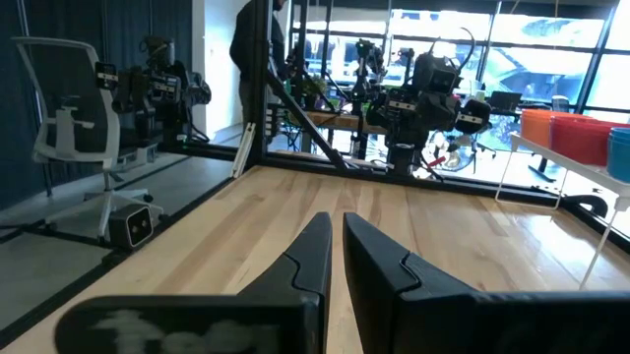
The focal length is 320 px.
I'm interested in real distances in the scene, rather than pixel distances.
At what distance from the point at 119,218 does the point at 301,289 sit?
1.341ft

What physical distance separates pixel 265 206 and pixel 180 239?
169 mm

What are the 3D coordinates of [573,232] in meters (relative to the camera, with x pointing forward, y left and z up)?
(0.589, -0.482, -0.106)

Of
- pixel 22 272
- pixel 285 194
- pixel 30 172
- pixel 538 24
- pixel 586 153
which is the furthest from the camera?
pixel 538 24

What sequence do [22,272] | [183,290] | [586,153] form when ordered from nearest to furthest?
[183,290] → [586,153] → [22,272]

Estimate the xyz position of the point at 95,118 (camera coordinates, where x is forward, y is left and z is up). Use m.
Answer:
(1.714, 1.175, 0.308)

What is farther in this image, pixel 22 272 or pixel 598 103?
pixel 598 103

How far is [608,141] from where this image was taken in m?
0.411

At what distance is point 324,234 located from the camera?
0.087m

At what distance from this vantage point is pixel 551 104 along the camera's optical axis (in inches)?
166.97

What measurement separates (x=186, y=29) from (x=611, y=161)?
3633 millimetres

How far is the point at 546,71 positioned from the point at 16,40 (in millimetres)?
5290

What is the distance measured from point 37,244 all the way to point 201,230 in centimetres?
195.7

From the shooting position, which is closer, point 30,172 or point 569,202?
point 569,202

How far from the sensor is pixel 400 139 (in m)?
0.744

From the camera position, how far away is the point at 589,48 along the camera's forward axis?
4.003m

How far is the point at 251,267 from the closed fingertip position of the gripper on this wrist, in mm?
325

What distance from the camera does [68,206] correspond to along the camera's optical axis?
2.280 m

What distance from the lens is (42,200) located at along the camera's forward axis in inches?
91.28

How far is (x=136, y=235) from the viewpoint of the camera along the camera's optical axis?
0.410 m

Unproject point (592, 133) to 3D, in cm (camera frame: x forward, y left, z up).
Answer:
(44.9, -39.4, 6.0)

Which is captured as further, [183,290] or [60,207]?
[60,207]

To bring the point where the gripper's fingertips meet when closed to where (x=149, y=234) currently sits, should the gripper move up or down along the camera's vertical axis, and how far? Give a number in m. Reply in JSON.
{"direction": "down", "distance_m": 0.062}

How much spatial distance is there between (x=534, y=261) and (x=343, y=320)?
0.338m

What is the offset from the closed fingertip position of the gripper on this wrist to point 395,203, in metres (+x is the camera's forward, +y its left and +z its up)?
(0.547, -0.156, -0.038)

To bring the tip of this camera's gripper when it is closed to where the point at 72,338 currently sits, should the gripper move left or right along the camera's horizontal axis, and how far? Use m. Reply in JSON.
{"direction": "left", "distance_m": 0.038}

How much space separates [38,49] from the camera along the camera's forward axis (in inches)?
65.05
